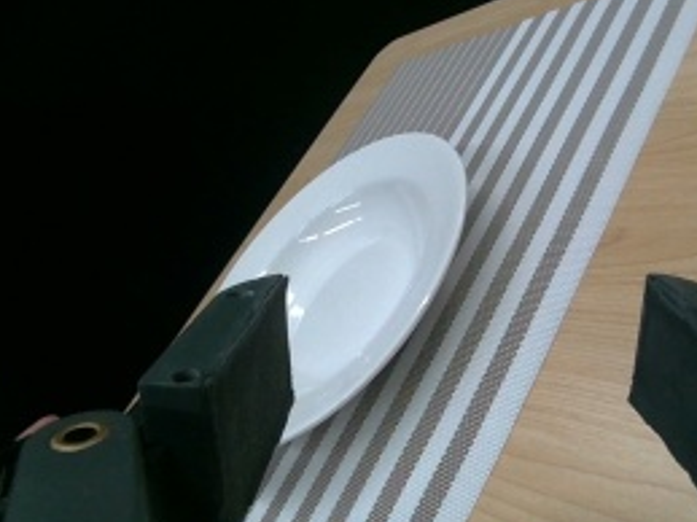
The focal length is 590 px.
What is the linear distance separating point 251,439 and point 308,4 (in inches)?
49.62

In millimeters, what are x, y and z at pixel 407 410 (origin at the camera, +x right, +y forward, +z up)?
(28, 266, -69)

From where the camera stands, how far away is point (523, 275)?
0.869 feet

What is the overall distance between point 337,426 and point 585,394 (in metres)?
0.132

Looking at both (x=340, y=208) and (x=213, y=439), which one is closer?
(x=213, y=439)

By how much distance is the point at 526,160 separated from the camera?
1.048 feet

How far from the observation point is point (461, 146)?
377mm

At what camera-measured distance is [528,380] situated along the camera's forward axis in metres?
0.227

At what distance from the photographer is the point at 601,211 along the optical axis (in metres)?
0.255

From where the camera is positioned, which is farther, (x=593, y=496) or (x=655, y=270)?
(x=655, y=270)

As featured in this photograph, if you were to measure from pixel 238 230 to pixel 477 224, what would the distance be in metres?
0.944

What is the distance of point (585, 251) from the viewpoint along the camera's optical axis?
247mm

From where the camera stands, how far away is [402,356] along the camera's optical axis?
0.957 ft

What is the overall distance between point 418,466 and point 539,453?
0.057 metres

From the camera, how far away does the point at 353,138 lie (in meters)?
0.516

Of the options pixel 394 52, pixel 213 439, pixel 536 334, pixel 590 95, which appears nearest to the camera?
pixel 213 439

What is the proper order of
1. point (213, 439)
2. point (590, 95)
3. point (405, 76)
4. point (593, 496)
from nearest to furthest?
point (213, 439), point (593, 496), point (590, 95), point (405, 76)

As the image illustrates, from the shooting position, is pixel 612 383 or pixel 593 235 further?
pixel 593 235

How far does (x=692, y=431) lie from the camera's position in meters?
0.077

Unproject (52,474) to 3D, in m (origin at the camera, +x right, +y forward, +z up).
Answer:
(-0.030, 0.063, -0.022)

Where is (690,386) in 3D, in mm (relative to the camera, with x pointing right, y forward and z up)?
(48, 77, -18)

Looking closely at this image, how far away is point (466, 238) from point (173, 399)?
26.0 centimetres

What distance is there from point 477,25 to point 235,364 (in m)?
0.470
